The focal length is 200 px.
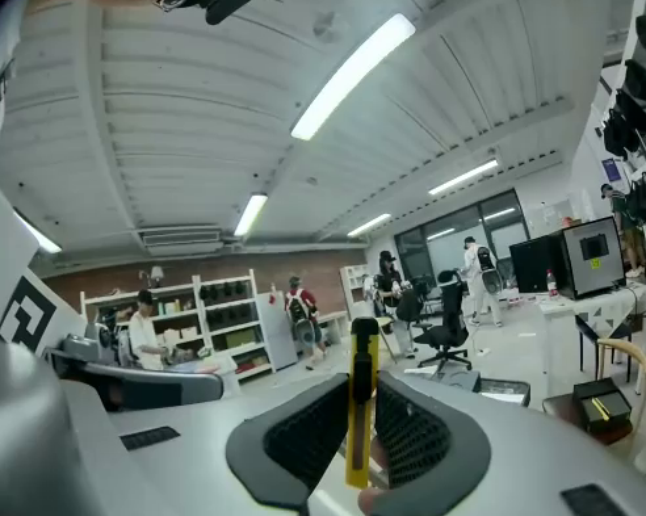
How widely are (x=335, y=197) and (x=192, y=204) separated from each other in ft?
7.652

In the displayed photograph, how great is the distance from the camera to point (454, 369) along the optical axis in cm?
166.7

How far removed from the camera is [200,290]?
316.0cm

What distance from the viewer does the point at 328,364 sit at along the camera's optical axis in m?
3.208

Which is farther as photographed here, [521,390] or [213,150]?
[213,150]

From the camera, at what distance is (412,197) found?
4.039 m

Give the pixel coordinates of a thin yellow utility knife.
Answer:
[359, 395]

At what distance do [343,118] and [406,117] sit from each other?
2.339 feet

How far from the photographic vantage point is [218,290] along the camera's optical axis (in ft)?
11.010

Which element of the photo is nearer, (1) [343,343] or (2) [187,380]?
(2) [187,380]

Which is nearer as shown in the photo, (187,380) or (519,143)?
(187,380)

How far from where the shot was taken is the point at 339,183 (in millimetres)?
3114

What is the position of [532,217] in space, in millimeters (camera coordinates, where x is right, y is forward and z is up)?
(3816, 2449, 881)

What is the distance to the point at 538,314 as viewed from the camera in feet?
6.235

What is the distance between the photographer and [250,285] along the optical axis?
374.8cm

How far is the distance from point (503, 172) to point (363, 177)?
3126 millimetres

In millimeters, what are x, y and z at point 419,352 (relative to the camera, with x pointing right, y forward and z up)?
(1392, 2488, -1395)

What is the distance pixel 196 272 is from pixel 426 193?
500.3cm
